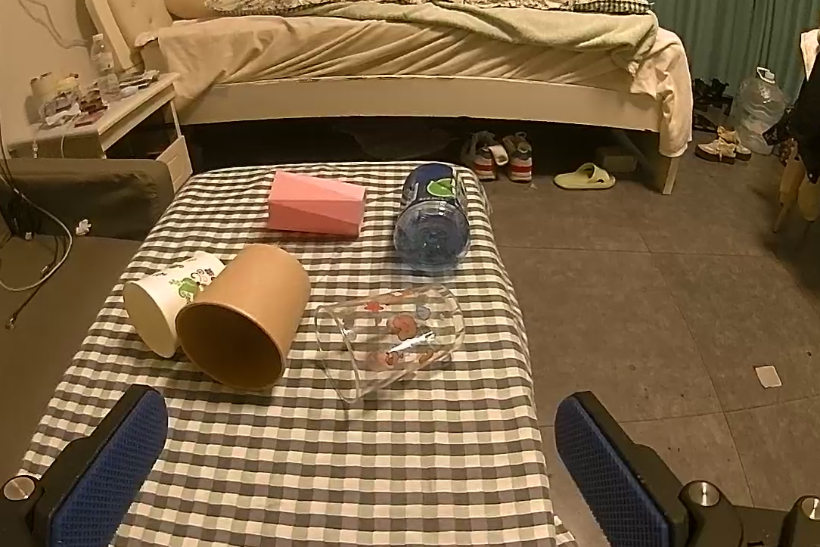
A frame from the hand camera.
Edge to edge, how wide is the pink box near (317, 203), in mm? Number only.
61
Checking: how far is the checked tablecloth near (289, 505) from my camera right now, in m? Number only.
0.269
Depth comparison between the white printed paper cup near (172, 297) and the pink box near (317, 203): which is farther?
pink box
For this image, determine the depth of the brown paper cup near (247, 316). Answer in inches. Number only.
11.9
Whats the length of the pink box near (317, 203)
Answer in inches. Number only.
3.9
